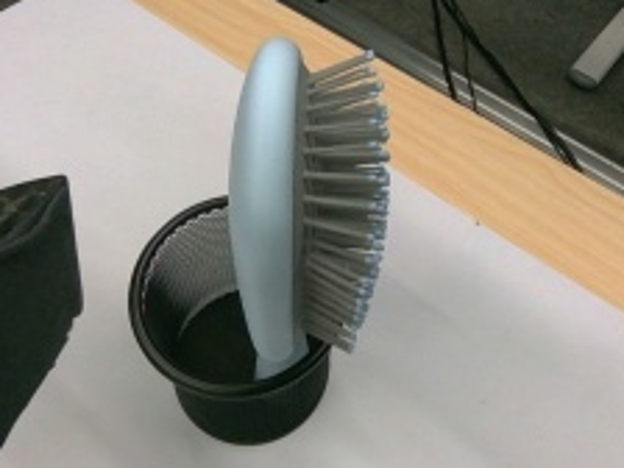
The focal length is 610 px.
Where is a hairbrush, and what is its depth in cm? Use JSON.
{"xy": [271, 201], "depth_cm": 13.9}
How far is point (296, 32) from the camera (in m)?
0.523
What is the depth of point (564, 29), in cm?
147.8
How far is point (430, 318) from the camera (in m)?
0.346
